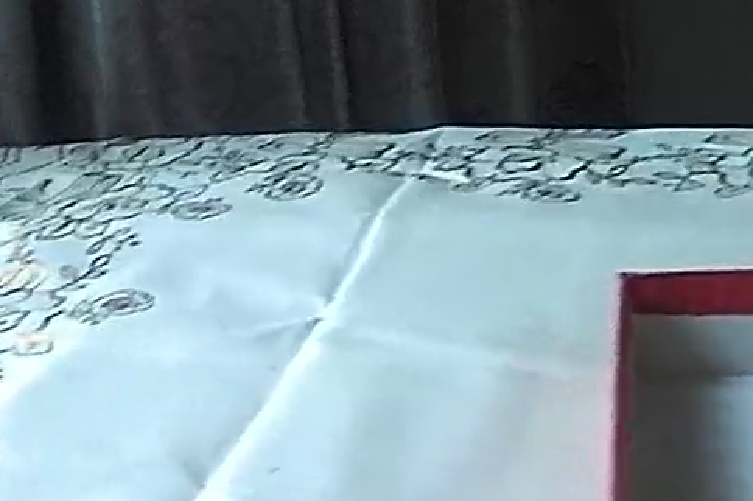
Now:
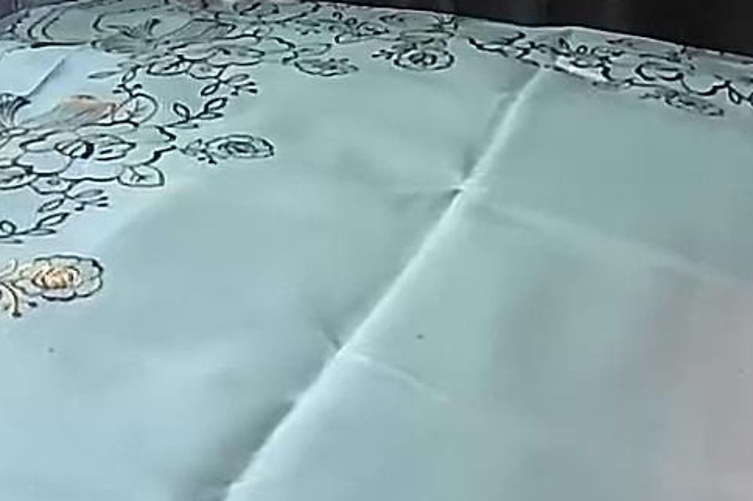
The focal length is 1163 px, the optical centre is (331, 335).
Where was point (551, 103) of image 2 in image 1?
[410, 216]
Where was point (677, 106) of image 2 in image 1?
[534, 198]
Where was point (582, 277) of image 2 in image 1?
[428, 390]
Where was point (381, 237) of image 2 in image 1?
[246, 376]
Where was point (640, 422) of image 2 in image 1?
out of view
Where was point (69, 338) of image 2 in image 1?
out of view
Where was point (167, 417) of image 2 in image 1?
out of view
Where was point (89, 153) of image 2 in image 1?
out of view
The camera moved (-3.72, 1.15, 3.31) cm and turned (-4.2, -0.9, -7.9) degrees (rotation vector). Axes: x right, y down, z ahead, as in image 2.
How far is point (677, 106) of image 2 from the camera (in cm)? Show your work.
Match in image 1: (534, 198)
Lens distortion: too large to triangulate
Estimated depth ≈ 46.3 cm
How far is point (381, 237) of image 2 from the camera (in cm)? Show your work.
Match in image 1: (246, 376)
Lens distortion: small
Corrected for the turn = (246, 376) rotated by (4.2, 0.9, 7.9) degrees = (265, 280)
Disparity in x = 265 − 381 = -116 px
Pixels from centre = 265 − 331 = -66 px
Depth = (focal length × move right − pixels from centre × move ahead) ÷ disparity = (1163 × (-3.72) − (-66) × 3.31) ÷ (-116) = (-4326.36 − (-218.46)) ÷ (-116) = -4107.9 ÷ (-116) = 35.4 cm
